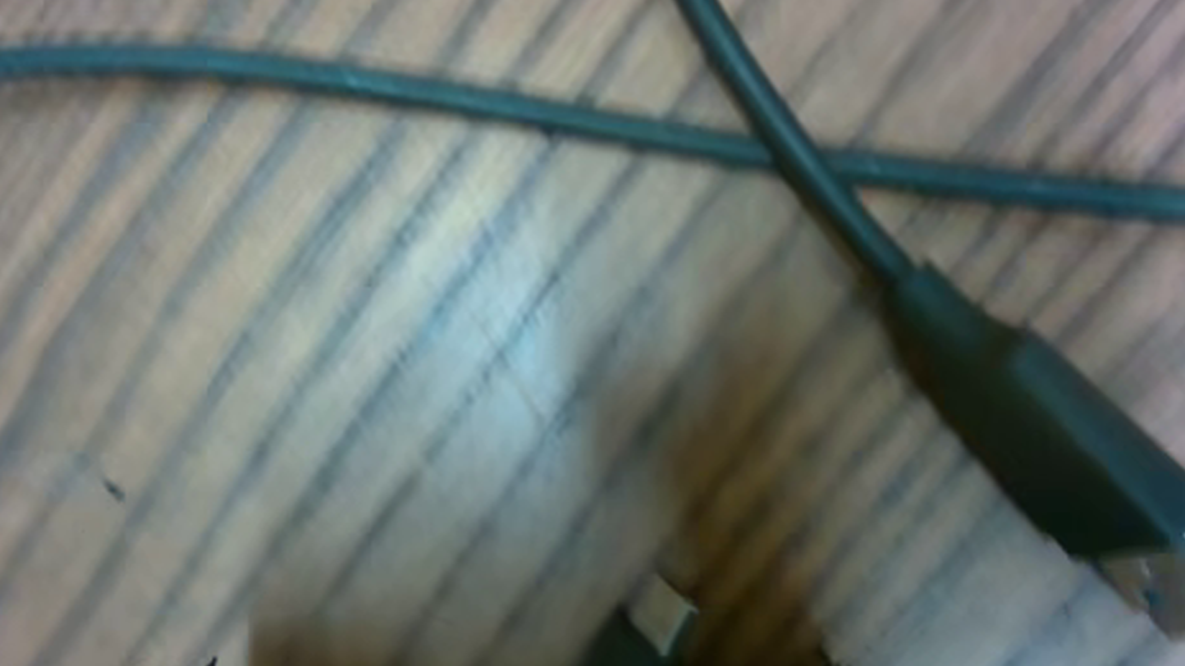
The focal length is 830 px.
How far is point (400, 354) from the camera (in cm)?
10.7
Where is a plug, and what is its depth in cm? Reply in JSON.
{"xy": [1089, 475], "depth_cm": 8.3}
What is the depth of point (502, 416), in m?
0.105
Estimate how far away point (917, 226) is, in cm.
9.6
